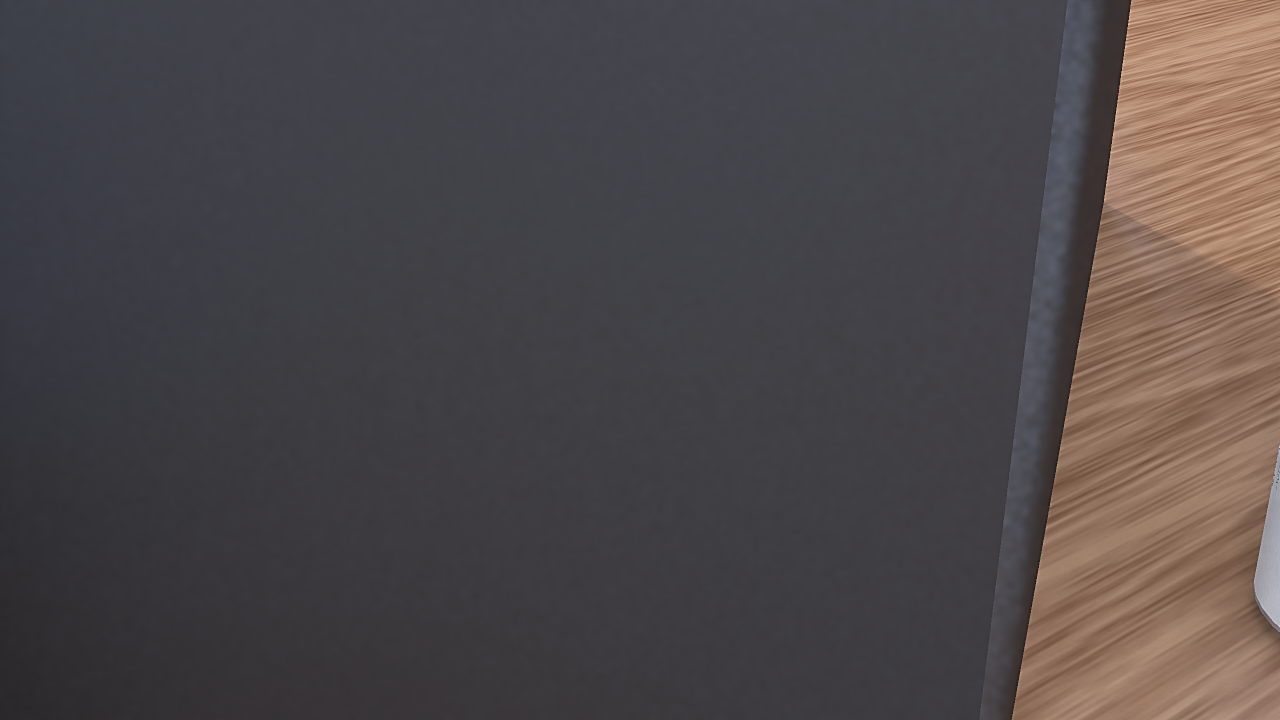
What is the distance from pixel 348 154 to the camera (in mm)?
158

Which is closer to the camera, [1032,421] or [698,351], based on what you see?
[698,351]

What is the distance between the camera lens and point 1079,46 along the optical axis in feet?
0.567

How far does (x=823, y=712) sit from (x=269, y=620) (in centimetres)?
5.7

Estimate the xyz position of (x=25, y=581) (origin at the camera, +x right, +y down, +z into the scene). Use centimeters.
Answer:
(-6.4, 2.3, 18.8)

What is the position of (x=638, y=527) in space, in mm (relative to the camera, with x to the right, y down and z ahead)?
(0, 15, 164)

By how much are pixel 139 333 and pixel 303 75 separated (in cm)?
3.3

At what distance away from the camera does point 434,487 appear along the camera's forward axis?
16.9 centimetres

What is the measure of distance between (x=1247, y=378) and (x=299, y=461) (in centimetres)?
30.8

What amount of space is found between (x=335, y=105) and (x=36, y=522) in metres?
0.060

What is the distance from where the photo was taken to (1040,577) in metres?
0.335

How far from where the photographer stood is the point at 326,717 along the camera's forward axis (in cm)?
18.3

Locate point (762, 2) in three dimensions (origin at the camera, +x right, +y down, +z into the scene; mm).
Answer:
(10, -28, 142)

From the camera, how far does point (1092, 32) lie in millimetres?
206

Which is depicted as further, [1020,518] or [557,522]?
[1020,518]

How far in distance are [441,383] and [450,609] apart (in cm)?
2.4

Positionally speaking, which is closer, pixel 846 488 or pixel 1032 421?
pixel 846 488

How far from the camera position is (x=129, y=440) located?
177 millimetres

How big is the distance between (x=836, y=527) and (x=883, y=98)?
3.9cm

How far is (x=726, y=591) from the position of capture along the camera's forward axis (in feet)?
0.538

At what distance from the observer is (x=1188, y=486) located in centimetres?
37.1
